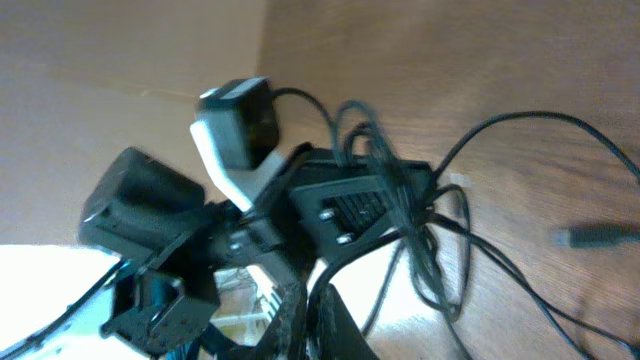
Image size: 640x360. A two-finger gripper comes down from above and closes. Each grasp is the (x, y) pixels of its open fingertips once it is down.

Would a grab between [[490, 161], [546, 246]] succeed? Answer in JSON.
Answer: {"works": false, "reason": "misses"}

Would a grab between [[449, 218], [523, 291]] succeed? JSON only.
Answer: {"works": true}

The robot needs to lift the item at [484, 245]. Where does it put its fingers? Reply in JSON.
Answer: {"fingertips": [[445, 215], [516, 269]]}

